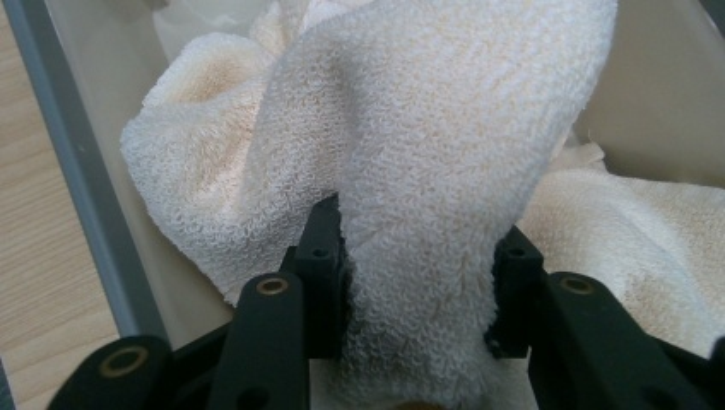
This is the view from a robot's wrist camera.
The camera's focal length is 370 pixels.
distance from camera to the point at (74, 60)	11 centimeters
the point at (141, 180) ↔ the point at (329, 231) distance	5 centimeters
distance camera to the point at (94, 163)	10 centimeters
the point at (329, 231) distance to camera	8 centimeters
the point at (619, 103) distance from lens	16 centimeters
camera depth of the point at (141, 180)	9 centimeters
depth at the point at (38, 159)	19 centimeters
